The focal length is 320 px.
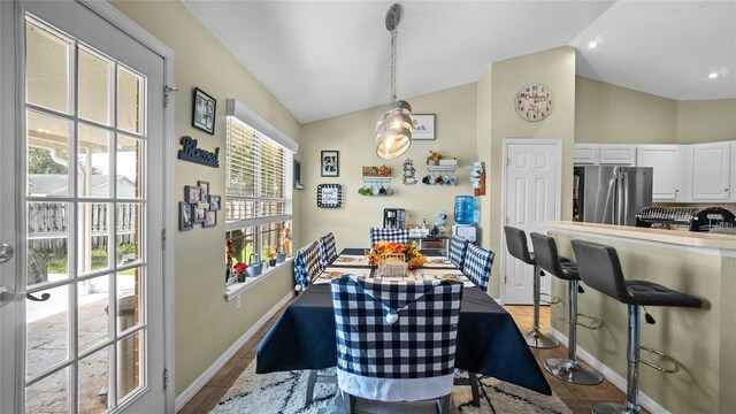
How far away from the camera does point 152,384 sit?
1757 mm

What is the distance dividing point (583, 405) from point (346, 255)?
6.41ft

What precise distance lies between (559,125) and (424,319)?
3830mm

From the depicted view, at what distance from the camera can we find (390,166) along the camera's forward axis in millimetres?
4844

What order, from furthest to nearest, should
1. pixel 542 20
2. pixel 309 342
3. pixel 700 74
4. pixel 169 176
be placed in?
pixel 700 74 → pixel 542 20 → pixel 169 176 → pixel 309 342

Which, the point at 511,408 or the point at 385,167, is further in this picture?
the point at 385,167

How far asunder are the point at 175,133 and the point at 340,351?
160 cm

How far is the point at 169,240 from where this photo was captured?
73.7 inches

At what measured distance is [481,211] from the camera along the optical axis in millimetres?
4383

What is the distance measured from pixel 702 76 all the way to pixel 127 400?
6385 millimetres

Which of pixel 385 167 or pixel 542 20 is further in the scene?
pixel 385 167

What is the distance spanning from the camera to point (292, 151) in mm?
4320

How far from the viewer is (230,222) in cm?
274

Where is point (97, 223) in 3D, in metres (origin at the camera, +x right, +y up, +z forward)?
(-1.23, -0.08, 1.47)

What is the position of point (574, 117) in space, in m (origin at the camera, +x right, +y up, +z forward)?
(2.68, 1.16, 4.19)

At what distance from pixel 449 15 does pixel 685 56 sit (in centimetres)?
297

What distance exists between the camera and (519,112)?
4.04 metres

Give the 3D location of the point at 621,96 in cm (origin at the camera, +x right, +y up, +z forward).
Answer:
(357, 156, 455)

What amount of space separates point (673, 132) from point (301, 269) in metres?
5.61

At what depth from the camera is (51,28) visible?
123 centimetres

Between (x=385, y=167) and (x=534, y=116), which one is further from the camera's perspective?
(x=385, y=167)

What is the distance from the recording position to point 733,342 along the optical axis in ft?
5.06

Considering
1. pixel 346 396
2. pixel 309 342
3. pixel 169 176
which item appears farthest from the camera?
pixel 169 176
